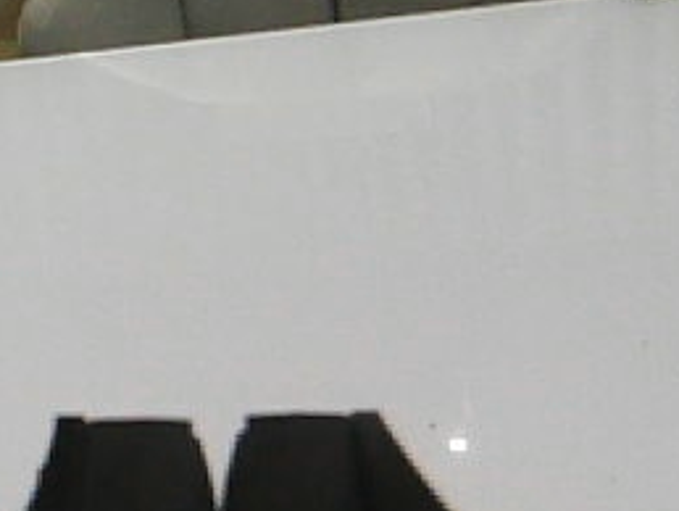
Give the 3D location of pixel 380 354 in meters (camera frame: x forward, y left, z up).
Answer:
(0.515, -0.016, -0.038)

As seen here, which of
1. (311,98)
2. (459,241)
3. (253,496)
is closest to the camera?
(253,496)

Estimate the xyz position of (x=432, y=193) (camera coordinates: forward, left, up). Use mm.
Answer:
(644, -46, 31)

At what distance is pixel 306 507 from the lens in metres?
0.104

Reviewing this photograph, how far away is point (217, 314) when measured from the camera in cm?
55.4

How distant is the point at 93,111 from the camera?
79.4 cm

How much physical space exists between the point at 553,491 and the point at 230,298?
0.601 feet

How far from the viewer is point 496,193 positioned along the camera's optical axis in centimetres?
63.7

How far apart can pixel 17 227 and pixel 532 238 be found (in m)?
0.257

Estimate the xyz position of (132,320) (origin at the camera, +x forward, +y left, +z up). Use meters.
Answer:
(0.555, 0.089, -0.028)

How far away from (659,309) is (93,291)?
0.792 ft

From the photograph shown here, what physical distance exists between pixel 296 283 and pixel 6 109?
328 mm

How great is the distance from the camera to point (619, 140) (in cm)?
67.9

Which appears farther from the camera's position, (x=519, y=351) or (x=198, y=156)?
(x=198, y=156)

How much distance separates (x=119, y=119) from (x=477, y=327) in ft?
1.098

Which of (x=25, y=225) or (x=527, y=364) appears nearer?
(x=527, y=364)

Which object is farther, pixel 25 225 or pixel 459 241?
pixel 25 225

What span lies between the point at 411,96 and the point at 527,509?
0.383 meters

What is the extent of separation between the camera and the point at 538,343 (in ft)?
1.680

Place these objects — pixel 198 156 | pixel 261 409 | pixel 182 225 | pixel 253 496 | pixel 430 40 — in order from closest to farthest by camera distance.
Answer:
pixel 253 496 → pixel 261 409 → pixel 182 225 → pixel 198 156 → pixel 430 40

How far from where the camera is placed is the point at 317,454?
0.110 metres

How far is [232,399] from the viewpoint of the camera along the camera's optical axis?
494mm

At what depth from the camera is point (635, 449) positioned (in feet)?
1.477
